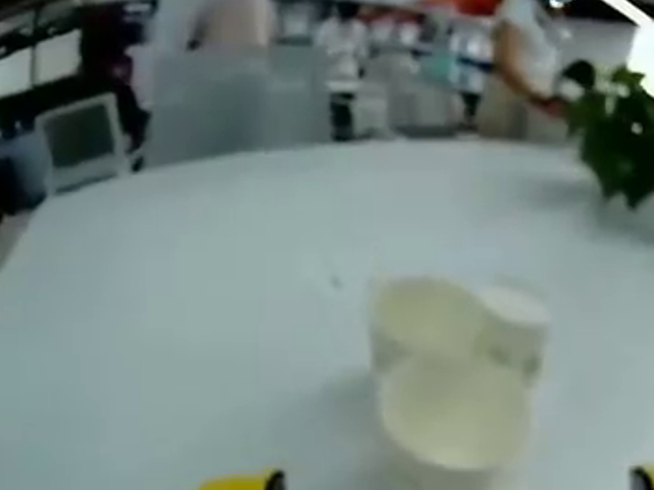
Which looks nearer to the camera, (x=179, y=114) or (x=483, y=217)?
(x=483, y=217)

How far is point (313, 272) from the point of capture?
1.422 ft

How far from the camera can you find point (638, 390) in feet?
0.81

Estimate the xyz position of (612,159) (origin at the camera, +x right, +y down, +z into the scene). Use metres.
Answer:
(0.467, -0.168, 0.541)

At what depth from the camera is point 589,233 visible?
0.55 m

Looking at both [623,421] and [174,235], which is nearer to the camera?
[623,421]

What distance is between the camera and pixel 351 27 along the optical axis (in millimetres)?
3586

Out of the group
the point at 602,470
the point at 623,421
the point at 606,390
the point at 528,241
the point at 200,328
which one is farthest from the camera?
the point at 528,241

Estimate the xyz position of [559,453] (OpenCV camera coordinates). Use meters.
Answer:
(0.153, 0.142, 0.209)

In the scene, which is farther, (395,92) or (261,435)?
(395,92)

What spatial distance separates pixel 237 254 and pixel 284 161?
0.43 m

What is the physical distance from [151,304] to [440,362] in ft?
1.03

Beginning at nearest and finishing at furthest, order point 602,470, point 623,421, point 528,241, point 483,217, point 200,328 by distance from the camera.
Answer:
1. point 602,470
2. point 623,421
3. point 200,328
4. point 528,241
5. point 483,217

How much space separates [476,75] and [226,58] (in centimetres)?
473.0

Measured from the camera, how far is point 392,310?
239mm

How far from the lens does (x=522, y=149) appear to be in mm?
1119

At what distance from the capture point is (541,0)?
1122 mm

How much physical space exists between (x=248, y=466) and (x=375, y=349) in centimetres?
11.4

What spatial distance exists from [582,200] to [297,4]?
458.3cm

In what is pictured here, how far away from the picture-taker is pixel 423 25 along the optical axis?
446.5 cm

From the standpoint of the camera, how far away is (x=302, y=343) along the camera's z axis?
12.98 inches

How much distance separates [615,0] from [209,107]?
18.351 feet

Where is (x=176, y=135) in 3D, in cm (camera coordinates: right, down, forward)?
(-36.5, -25.8, 86.0)
